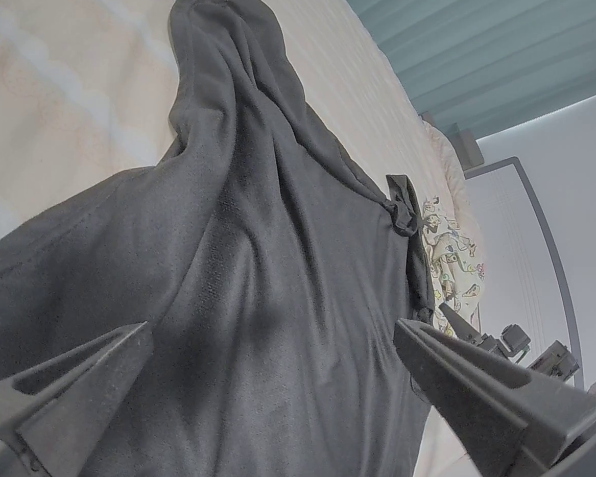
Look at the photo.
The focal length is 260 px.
Which is farther away in this picture, the point at <307, 102> or the point at <333, 261>? Answer: point at <307, 102>
Which is farther away in this picture, the point at <492, 230> or the point at <157, 136>? Answer: point at <492, 230>
Which is farther away in this picture, the point at <304, 198> or the point at <319, 49>? Answer: point at <319, 49>
Tell me how far into the scene the point at <94, 3> sits, measured from the camera. [millimetres] Answer: 100
What's the 3D distance the point at <157, 136> to the point at <333, 261> in millimetres? Answer: 181
Between the point at <304, 198> and the point at <319, 49>, how far is it in millimetres? Answer: 326
